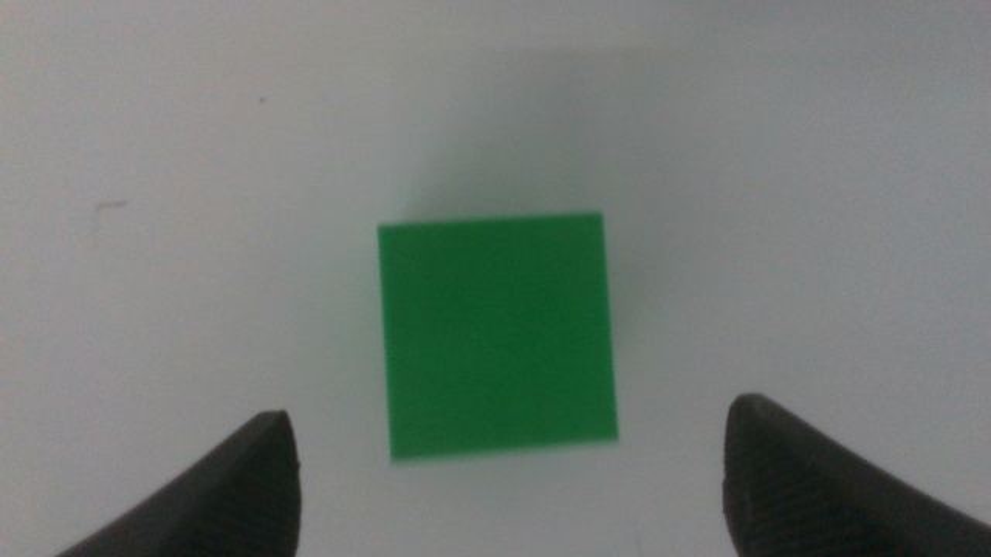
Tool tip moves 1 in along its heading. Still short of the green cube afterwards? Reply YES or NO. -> YES
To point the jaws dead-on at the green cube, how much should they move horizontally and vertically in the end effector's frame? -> 0.1 in left / 0.2 in up
